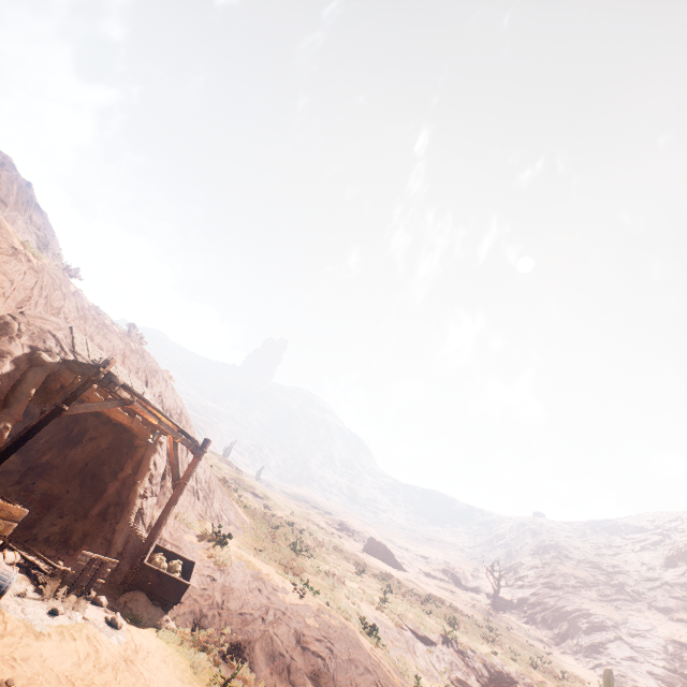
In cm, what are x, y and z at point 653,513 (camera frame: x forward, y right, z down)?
(7688, 6931, 3808)

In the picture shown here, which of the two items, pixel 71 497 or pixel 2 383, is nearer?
pixel 2 383

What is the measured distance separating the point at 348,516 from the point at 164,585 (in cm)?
6928

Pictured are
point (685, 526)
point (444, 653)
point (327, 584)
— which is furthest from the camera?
point (685, 526)

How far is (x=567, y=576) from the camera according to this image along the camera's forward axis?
54781mm

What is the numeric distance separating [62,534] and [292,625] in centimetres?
870

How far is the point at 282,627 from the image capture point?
34.2 feet

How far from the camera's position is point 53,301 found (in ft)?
39.4

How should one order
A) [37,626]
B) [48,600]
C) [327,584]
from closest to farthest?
[37,626] < [48,600] < [327,584]

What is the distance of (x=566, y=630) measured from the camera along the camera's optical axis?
41531 millimetres

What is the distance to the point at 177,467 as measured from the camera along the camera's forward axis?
462 inches

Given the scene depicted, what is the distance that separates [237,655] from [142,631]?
2612 mm

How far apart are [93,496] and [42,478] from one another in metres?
3.62

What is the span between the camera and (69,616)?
7328 mm

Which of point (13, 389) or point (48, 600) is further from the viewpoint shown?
point (13, 389)

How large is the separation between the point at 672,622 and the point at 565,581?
40.6 feet

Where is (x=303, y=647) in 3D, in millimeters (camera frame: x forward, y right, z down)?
(10156, -1190, 8998)

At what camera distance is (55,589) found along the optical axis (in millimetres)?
7438

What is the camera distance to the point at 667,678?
32.6 meters

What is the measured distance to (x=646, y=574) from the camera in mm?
55469

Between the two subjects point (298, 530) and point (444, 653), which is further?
point (298, 530)

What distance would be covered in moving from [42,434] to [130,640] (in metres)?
12.2

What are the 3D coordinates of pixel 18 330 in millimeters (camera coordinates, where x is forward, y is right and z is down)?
(9719, -9187, -380)
